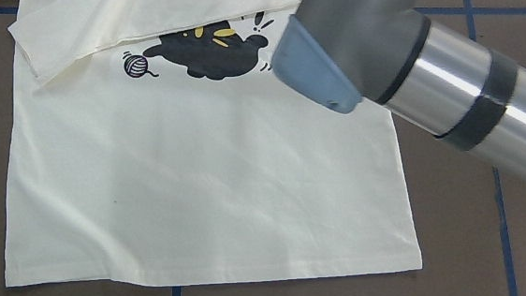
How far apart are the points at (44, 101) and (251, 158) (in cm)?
27.6
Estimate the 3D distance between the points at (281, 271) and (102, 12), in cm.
40.1
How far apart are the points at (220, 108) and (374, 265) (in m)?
0.269
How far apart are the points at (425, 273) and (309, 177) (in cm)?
17.5
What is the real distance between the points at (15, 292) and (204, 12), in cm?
42.7
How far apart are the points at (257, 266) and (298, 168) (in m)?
0.132
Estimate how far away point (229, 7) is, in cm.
89.6
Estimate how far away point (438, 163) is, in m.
0.825
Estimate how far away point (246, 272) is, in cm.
77.0
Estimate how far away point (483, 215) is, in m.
0.800
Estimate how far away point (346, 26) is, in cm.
46.5
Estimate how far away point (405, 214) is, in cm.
79.7
